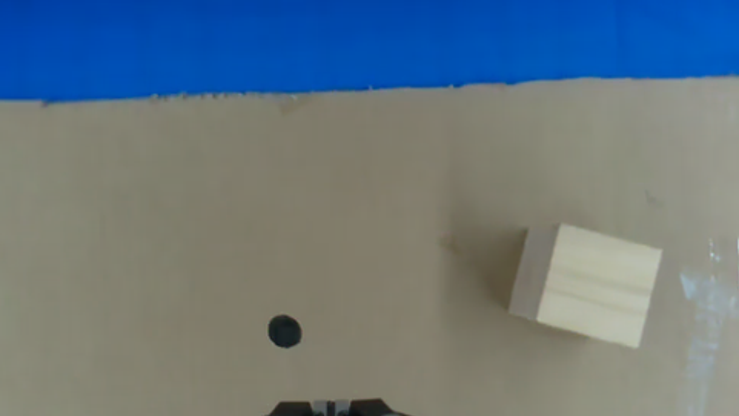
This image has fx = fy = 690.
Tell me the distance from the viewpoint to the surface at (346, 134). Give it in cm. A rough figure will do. 46 cm from the camera.
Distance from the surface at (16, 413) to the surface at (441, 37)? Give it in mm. Approximately 372 mm.
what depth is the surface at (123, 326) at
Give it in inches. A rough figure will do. Roughly 17 in from the viewpoint.
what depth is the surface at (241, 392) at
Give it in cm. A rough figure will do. 45 cm, roughly.
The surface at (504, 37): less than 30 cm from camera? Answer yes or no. No
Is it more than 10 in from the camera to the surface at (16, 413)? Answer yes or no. Yes
